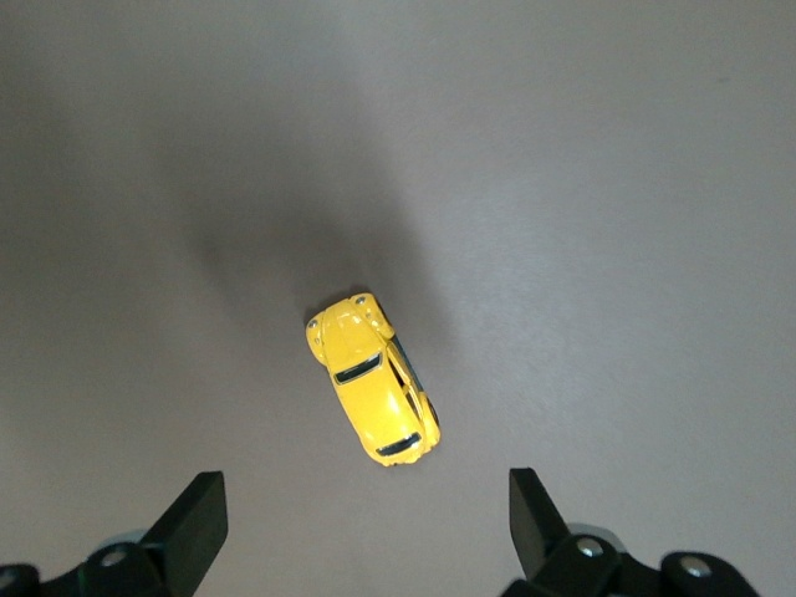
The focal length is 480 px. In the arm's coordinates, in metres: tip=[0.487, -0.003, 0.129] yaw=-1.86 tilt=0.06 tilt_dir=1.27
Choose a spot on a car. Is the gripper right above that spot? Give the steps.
Car: at (373, 379)
Spot straight below the gripper: (389, 390)
Offset right in the image ≈ -0.009 m
Offset up in the image ≈ 0.006 m
Image right, in the arm's axes = (cos(yaw), sin(yaw)) = (cos(-1.86), sin(-1.86)) = (-0.285, -0.958)
Image up, in the arm's axes = (-sin(yaw), cos(yaw)) = (0.958, -0.285)
Move = offset right × image right + offset up × image up = -0.009 × (-0.285, -0.958) + 0.006 × (0.958, -0.285) = (0.008, 0.007) m
Goal = tip + move = (0.487, -0.003) + (0.008, 0.007) = (0.495, 0.004) m
Length of the move = √(0.008² + 0.007²) = 0.011 m
Lined up (within 0.02 m)? 0.011 < 0.02, so yes
